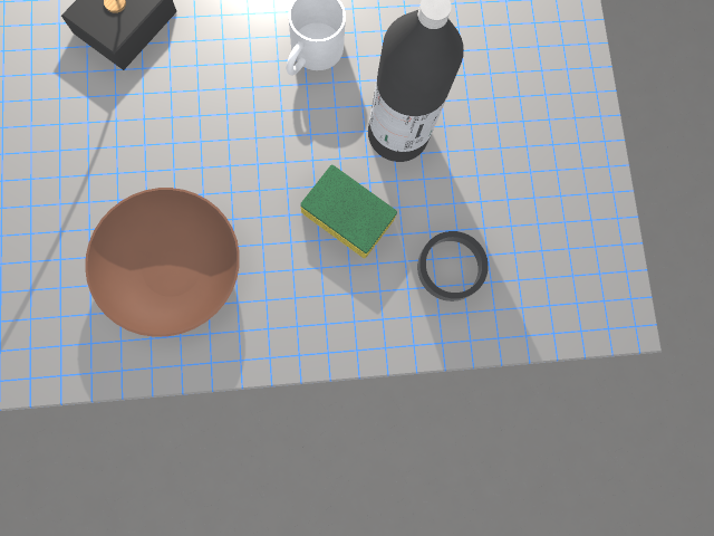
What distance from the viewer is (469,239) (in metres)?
0.89

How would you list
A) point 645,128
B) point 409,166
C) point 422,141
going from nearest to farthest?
point 422,141 → point 409,166 → point 645,128

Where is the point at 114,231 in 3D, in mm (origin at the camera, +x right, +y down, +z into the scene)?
(-317, -47, 858)

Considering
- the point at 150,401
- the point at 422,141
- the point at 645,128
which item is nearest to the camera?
the point at 422,141

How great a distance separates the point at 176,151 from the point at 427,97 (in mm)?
378

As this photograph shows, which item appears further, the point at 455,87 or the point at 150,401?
the point at 150,401

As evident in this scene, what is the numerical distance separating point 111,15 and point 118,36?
0.03 metres

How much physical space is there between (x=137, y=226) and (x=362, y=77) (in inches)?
14.88

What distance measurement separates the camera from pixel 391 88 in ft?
2.41

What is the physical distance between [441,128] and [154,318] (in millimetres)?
474

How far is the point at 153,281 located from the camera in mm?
873

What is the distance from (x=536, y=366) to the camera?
1.82 meters

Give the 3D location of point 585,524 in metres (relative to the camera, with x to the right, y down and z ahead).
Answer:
(0.609, 0.683, 1.752)

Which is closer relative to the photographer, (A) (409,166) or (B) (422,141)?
(B) (422,141)

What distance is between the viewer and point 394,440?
1.77 metres

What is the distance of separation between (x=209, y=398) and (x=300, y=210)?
39.75 inches

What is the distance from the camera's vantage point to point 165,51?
3.083 feet

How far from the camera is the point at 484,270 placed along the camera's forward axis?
34.59 inches

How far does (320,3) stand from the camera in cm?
90.9

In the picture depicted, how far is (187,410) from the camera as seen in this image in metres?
1.75

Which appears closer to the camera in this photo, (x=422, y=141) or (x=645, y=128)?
(x=422, y=141)

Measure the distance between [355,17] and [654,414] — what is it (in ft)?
4.65

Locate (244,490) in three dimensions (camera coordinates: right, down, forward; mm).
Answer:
(-294, 584, 1723)
